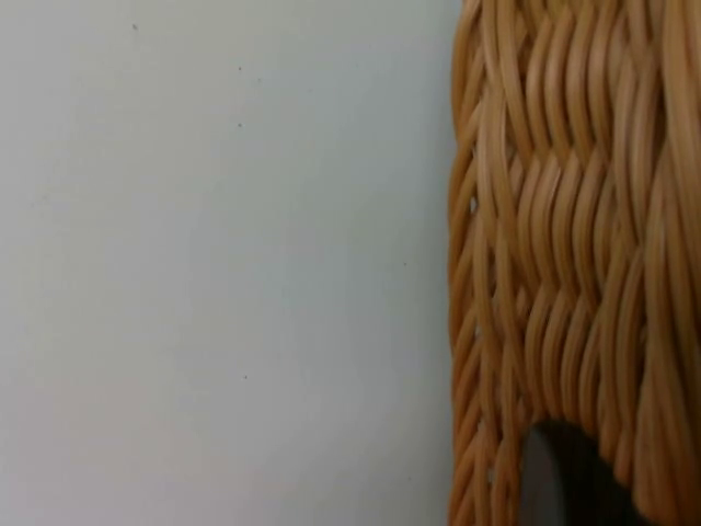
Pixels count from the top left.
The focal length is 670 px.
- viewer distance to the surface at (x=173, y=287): 0.19 metres.
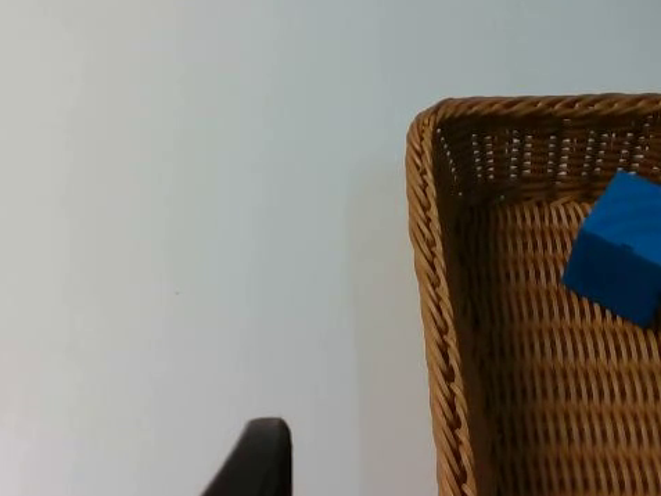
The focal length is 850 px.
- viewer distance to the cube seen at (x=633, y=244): 0.43 metres.
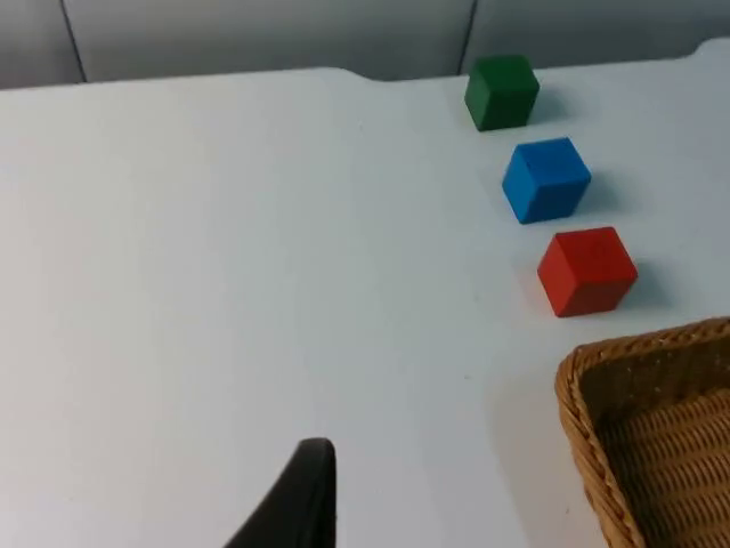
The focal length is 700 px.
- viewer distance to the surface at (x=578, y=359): 0.46 metres.
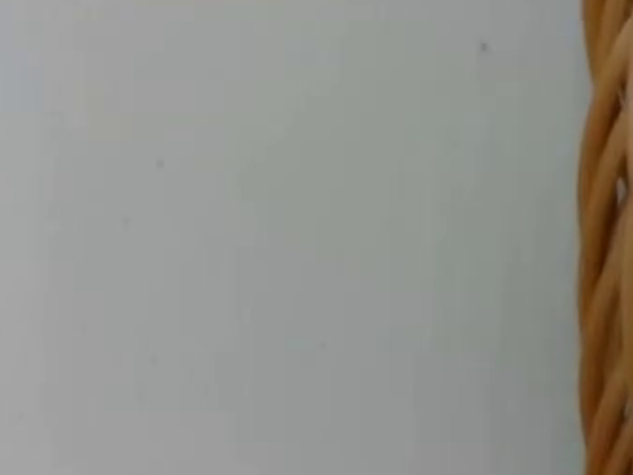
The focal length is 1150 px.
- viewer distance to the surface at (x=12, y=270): 0.16 metres.
